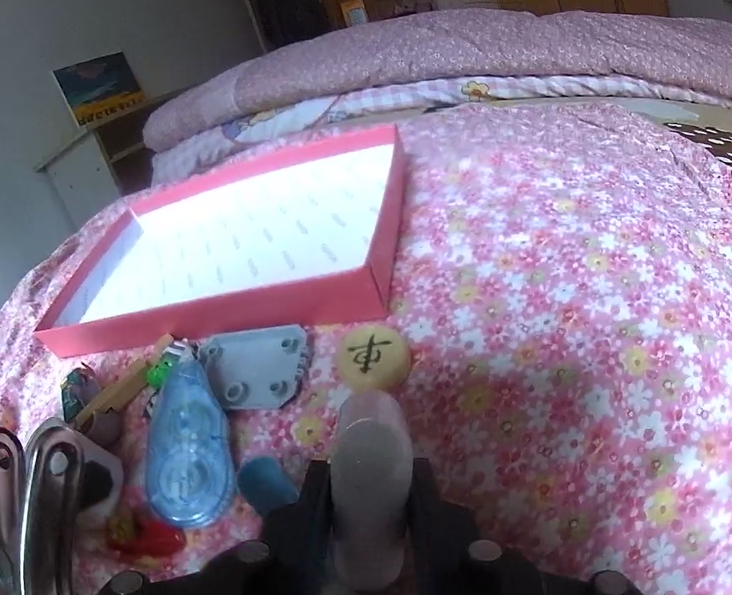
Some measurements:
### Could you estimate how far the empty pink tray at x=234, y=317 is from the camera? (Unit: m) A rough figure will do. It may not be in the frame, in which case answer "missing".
0.21

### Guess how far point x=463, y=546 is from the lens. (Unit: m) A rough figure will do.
0.07

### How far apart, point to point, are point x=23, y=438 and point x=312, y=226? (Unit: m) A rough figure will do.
0.27

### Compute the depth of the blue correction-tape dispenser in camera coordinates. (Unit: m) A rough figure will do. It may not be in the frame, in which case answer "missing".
0.15

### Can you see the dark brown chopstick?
Nope

